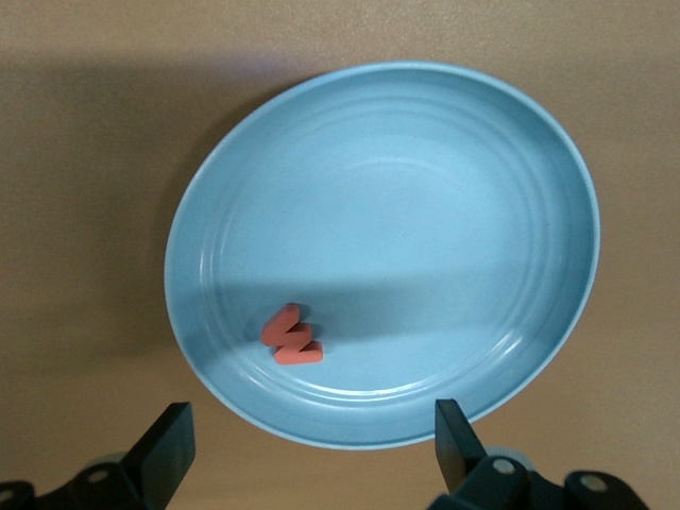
Question: Checking: how far is the spot at pixel <398, 174> from my camera right now (meters)? Number only.
Answer: 0.183

Question: Give the depth of the spot at pixel <390, 440> relative to the camera. Measure in meters. Number only.
Answer: 0.231

Question: How far away from the viewer does the spot at pixel <530, 335> sit (meters)? Number only.
Answer: 0.219

Question: The spot at pixel <275, 442> and the spot at pixel <51, 389>: which one is nearer to the camera?
Answer: spot at pixel <51, 389>

Question: Are the camera and the spot at pixel <269, 410> separated by more than 0.1 metres?
Answer: yep

Question: 0.14 metres: is the spot at pixel <410, 329> farther than that from the camera?
Answer: yep

Question: how far away is the spot at pixel <275, 442> from the spot at pixel <269, 410>
Measure in meters. Number only.
Answer: 0.050

